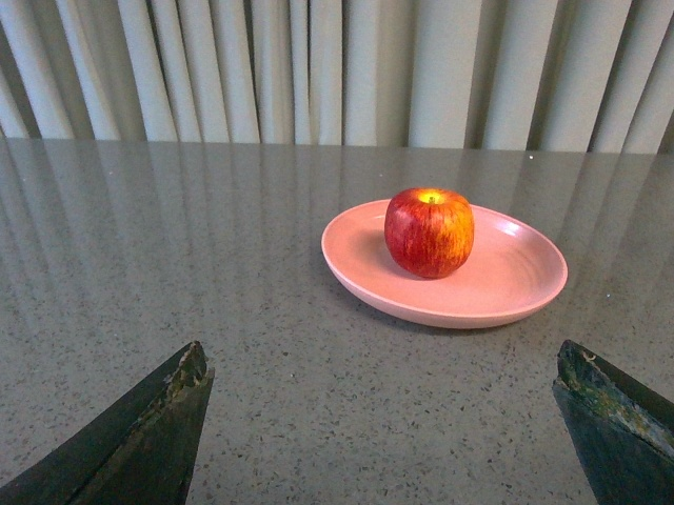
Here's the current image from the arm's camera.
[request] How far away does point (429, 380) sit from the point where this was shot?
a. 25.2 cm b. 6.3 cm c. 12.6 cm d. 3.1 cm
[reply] a. 25.2 cm
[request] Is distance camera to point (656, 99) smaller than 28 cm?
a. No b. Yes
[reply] a. No
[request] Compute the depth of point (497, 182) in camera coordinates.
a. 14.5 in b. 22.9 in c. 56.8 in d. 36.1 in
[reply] b. 22.9 in
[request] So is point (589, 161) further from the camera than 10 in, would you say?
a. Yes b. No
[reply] a. Yes
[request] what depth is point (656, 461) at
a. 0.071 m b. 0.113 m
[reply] a. 0.071 m
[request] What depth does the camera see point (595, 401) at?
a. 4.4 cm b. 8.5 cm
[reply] b. 8.5 cm
